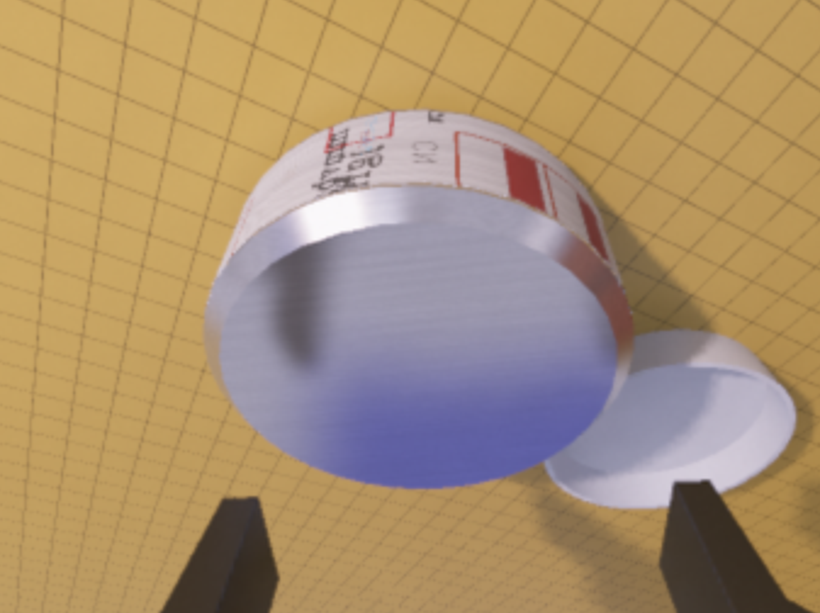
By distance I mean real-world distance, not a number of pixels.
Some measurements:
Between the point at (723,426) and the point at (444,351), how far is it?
0.111 meters
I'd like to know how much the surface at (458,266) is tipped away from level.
0°
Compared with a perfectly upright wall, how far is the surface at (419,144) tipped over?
0°
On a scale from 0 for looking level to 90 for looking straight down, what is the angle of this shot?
48°
